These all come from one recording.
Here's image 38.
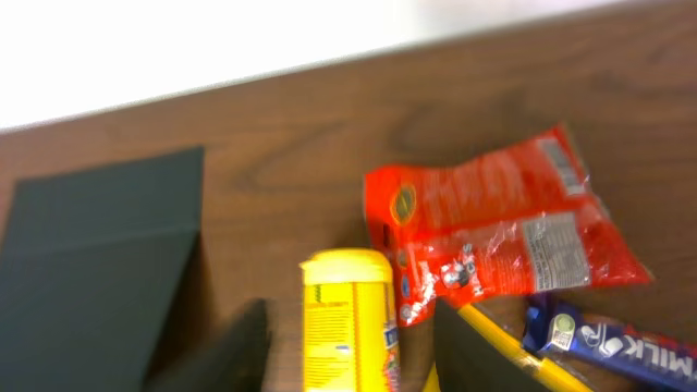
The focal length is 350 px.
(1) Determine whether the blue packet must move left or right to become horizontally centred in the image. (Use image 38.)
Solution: left
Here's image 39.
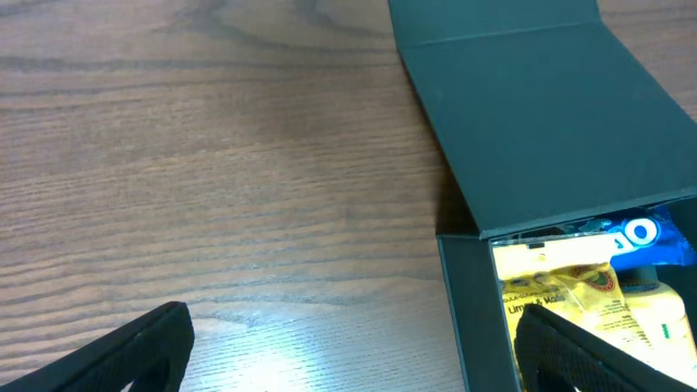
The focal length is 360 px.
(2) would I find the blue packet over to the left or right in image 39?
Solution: right
